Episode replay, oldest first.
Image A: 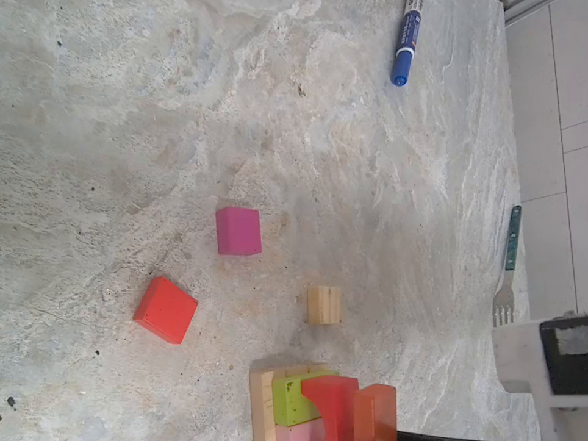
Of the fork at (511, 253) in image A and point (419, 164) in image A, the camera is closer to point (419, 164) in image A.
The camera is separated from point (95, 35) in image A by 262 mm.
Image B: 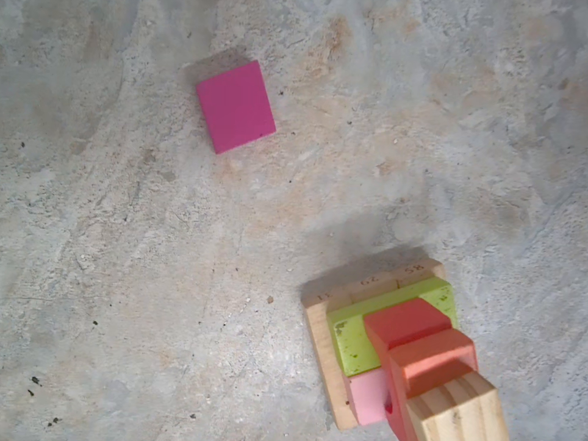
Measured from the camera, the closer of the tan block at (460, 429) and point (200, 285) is the tan block at (460, 429).
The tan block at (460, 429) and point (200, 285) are 137 mm apart.
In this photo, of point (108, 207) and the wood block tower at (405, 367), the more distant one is point (108, 207).
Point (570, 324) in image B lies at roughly 262 mm from the camera.
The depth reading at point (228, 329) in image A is 286 mm.
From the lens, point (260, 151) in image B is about 216 mm away.
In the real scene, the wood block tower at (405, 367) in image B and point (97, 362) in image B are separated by 165 mm, point to point.
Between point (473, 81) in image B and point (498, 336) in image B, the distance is 133 mm.
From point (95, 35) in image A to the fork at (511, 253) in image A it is 630 mm.
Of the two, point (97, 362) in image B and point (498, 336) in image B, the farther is point (498, 336) in image B.
